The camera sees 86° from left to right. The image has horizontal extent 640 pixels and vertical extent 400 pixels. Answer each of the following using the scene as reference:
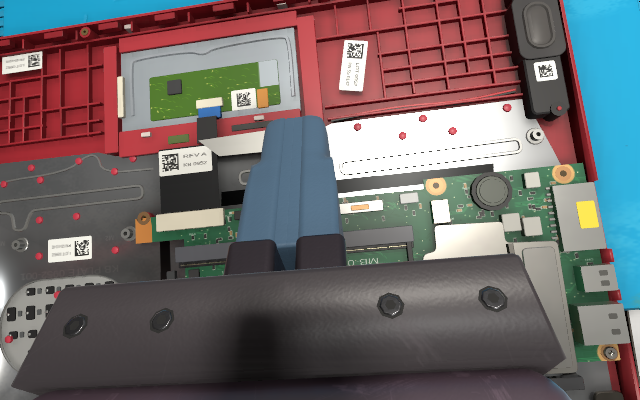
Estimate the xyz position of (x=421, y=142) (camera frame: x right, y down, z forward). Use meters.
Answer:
(0.044, -0.025, 0.148)

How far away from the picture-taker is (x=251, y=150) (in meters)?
0.149

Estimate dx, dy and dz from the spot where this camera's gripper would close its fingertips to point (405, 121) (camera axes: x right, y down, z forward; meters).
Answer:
(0.044, -0.018, 0.020)

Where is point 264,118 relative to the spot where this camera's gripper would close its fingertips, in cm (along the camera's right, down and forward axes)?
(-1.9, -2.1, 2.5)

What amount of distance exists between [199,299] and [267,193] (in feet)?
0.112

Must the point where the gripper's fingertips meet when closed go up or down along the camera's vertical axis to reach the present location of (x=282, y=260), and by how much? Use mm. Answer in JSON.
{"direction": "down", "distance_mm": 31}

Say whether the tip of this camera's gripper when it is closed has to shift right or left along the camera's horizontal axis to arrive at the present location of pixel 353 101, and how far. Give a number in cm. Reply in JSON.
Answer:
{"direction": "right", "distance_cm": 2.1}

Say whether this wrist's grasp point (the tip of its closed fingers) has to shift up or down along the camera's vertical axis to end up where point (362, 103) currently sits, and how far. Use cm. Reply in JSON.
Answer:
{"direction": "up", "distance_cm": 2.7}

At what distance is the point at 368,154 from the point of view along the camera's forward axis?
0.492 ft

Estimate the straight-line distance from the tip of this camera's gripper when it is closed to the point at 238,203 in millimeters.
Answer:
42

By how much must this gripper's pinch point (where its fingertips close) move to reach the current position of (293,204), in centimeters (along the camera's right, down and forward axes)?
(-0.1, 1.7, -4.0)

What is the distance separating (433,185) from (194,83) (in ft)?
0.388

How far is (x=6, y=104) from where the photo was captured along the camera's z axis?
174 millimetres

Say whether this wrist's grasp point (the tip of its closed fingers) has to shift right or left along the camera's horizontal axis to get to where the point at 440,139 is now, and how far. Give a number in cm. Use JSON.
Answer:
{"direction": "right", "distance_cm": 5.8}

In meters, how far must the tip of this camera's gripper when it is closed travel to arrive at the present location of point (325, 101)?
0.040

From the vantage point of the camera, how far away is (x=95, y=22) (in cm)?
16.5

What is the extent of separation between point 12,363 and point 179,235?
9.9cm

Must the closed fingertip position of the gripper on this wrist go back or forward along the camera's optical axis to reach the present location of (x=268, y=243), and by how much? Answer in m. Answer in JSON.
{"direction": "back", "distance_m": 0.050}

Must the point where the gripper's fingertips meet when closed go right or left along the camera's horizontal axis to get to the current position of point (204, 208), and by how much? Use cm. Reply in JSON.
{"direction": "left", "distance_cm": 4.4}

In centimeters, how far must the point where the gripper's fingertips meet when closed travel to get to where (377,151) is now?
3.7
